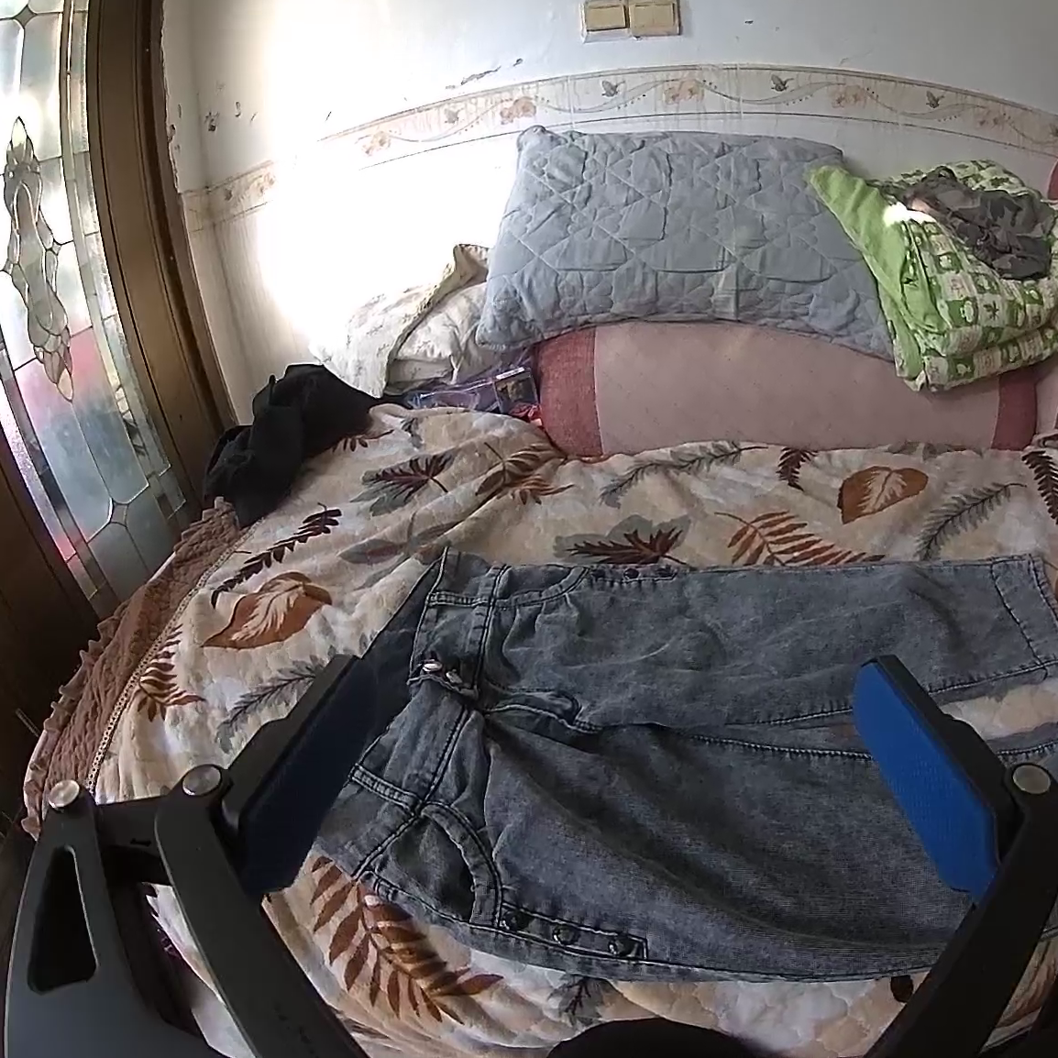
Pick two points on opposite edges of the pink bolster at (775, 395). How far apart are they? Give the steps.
True span ~ 16.3 cm
Opposite edges: (774, 330), (776, 443)
Span in pixels = sqrt((776 - 774)**2 + (443 - 330)**2) = 113 px
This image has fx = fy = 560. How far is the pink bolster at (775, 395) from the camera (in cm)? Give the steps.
Depth = focal length * true span / span in pixels = 560 * 16.3 / 113 = 80.8 cm
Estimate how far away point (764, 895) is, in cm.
26.7
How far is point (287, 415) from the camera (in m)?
0.77
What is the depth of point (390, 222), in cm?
96.5
